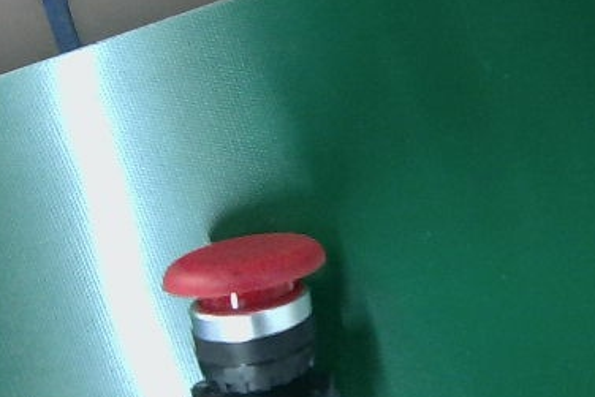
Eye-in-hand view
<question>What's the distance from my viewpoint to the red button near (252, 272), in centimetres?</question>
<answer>The red button near (252, 272) sits about 17 cm away.</answer>
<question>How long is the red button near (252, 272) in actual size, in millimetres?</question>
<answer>Estimated 39 mm.</answer>
